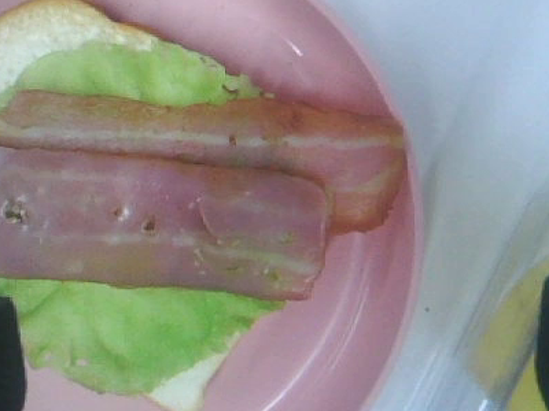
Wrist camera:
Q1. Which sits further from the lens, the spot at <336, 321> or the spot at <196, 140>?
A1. spot at <336, 321>

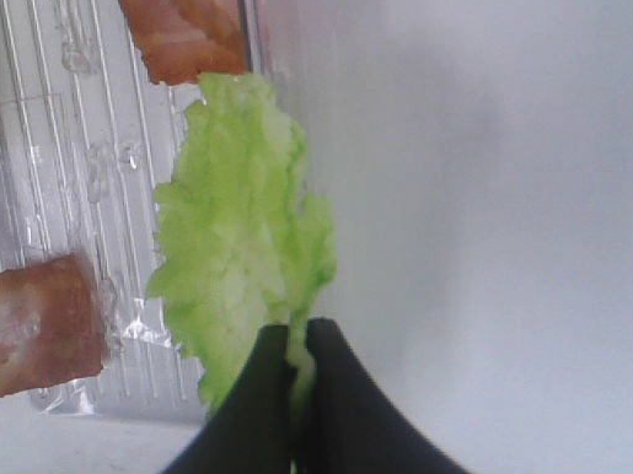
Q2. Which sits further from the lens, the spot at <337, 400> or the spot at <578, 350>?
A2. spot at <578, 350>

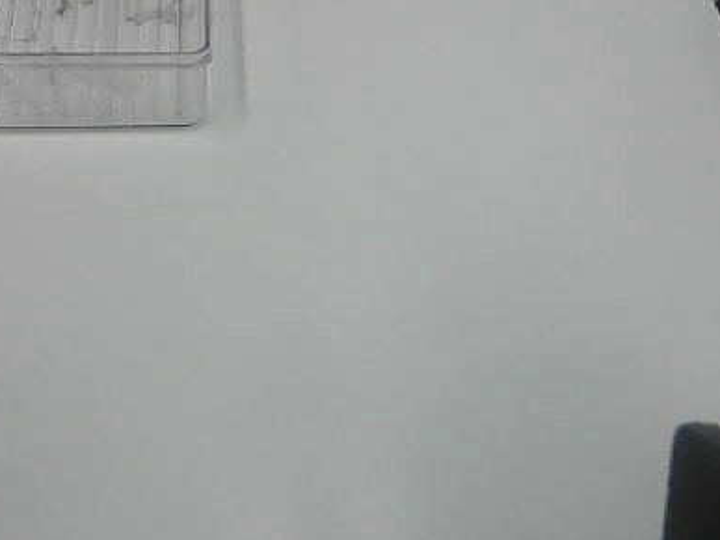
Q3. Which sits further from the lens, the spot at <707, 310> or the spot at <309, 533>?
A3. spot at <707, 310>

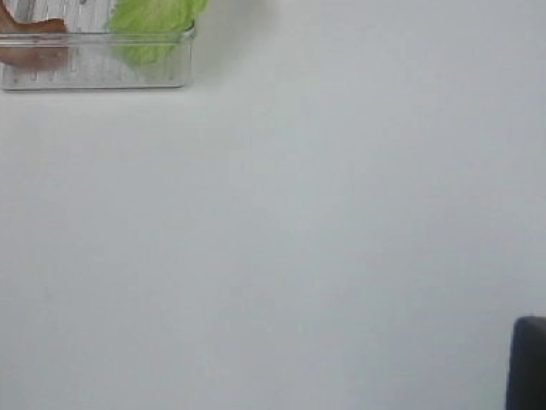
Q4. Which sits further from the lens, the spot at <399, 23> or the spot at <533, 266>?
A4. spot at <399, 23>

